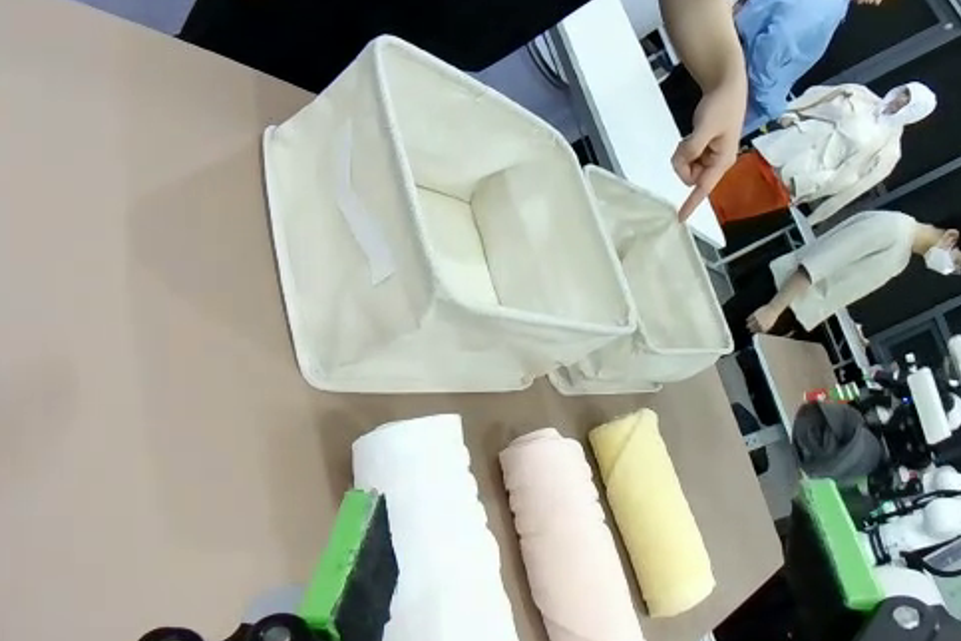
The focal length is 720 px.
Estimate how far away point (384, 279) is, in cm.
44.6
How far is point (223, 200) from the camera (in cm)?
46.2
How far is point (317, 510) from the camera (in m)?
0.424
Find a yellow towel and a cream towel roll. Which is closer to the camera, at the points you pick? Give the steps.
Yellow towel: pixel (655, 522), depth ≈ 69.5 cm
Cream towel roll: pixel (572, 560), depth ≈ 54.7 cm
Depths: 54.7 < 69.5
Answer: cream towel roll
